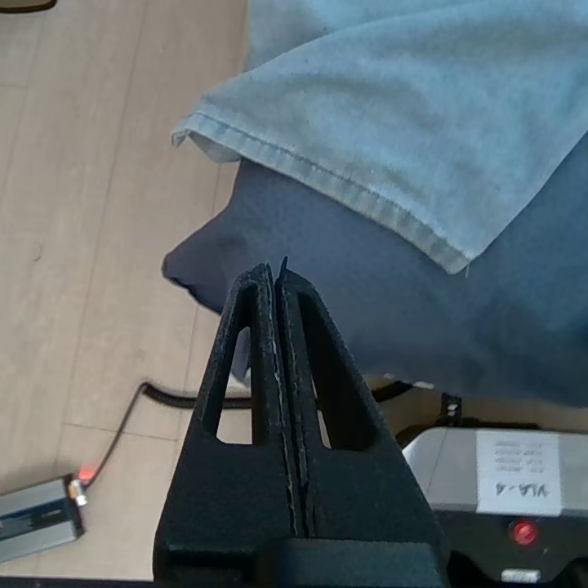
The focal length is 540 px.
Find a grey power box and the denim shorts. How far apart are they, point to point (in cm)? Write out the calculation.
Grey power box: pixel (9, 522), depth ~ 92.6 cm
Denim shorts: pixel (413, 114), depth ~ 35.2 cm
Offset in the image plane ~ 71.5 cm
Depth offset = 92.6 - 35.2 = 57.4 cm
Total distance = sqrt(offset in the image plane**2 + depth offset**2) = sqrt(71.5**2 + 57.4**2) = 91.7 cm
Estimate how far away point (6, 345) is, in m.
1.094
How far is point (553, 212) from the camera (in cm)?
35.9
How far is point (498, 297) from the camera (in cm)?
38.9
